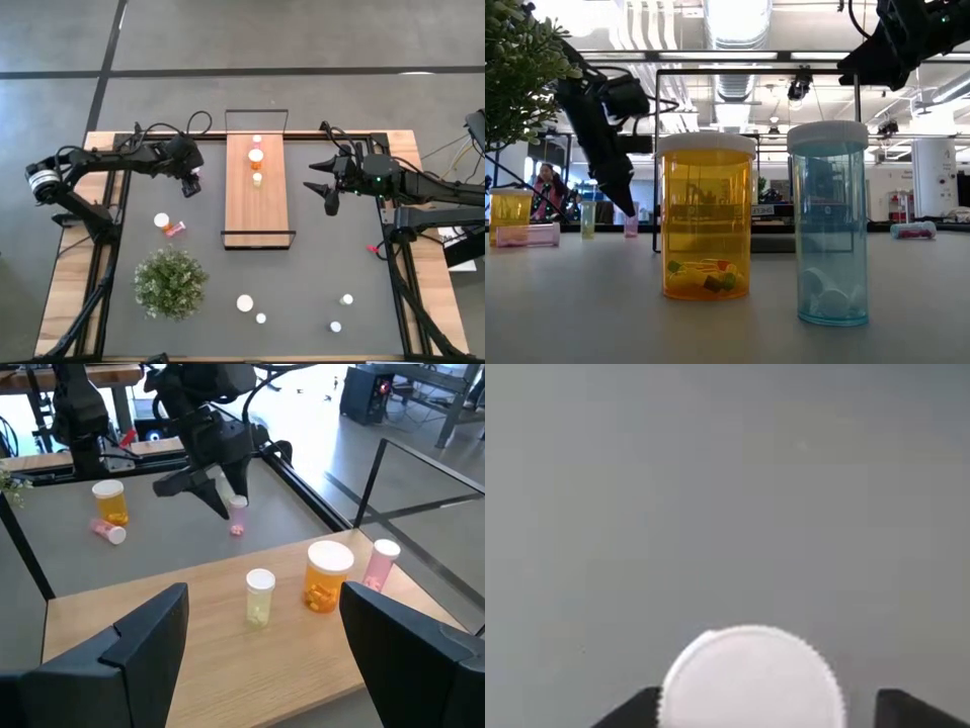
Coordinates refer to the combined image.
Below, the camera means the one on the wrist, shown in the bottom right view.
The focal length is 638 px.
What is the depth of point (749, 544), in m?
0.156
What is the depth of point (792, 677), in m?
0.086
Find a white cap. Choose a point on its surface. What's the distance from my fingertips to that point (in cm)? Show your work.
Where the fingertips would meet: at (775, 715), depth ≈ 11.0 cm
White cap: at (753, 719), depth ≈ 8.5 cm
Ahead = object depth - fingertip depth = 8.5 - 11.0 = -2.5 cm
Right of the fingertips ≈ -0.5 cm
Down from the fingertips ≈ -0.4 cm
Straight-line distance = √(ahead² + right² + down²) = √((-2.5)² + (-0.5)² + (-0.4)²) = 2.6 cm
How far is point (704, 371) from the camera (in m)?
0.163
